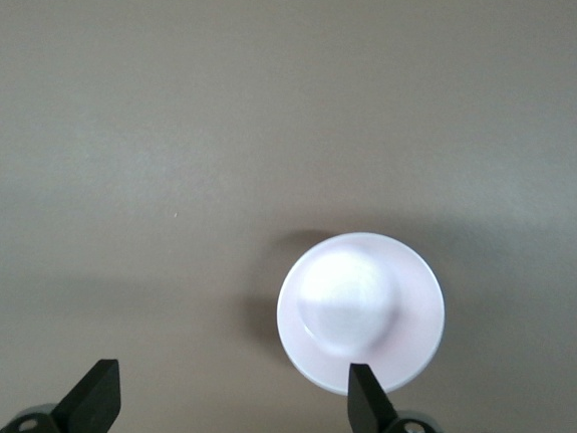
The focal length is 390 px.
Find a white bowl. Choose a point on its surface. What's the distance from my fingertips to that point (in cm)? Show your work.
Where the fingertips would meet: pixel (234, 385), depth ≈ 16.4 cm
White bowl: pixel (361, 298), depth ≈ 31.4 cm
Ahead = object depth − fingertip depth = 31.4 − 16.4 = 15.0 cm
Right of the fingertips ≈ 9.3 cm
Down from the fingertips ≈ -1.3 cm
Straight-line distance = √(ahead² + right² + down²) = √(15.0² + 9.3² + (-1.3)²) = 17.7 cm
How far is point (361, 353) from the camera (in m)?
0.318
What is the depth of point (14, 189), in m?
0.327
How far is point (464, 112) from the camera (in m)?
0.310
